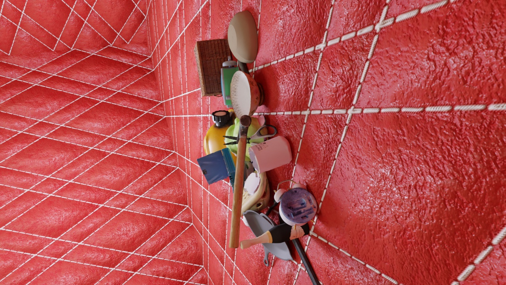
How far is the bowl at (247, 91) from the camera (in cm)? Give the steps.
Edge pixels: (239, 70), (250, 116)
Physical size ≈ 13.8 cm
Size in the image = √((250 - 239)² + (116 - 70)²) = 47 px
Focal length ≈ 360 px
Depth = focal length × physical size / size in the image = 360 × 13.8 / 47 = 105.7 cm
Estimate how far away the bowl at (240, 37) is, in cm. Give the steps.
Edge pixels: (242, 11), (244, 63)
Physical size ≈ 15.4 cm
Size in the image = √((244 - 242)² + (63 - 11)²) = 52 px
Depth = focal length × physical size / size in the image = 360 × 15.4 / 52 = 106.6 cm
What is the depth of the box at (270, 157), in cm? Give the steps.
Edge pixels: (250, 160), (290, 146)
Physical size ≈ 11.2 cm
Size in the image = √((290 - 250)² + (160 - 146)²) = 42 px
Depth = focal length × physical size / size in the image = 360 × 11.2 / 42 = 96.0 cm
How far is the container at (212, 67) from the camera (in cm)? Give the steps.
Edge pixels: (210, 39), (217, 95)
Physical size ≈ 19.8 cm
Size in the image = √((217 - 210)² + (95 - 39)²) = 56 px
Depth = focal length × physical size / size in the image = 360 × 19.8 / 56 = 127.3 cm
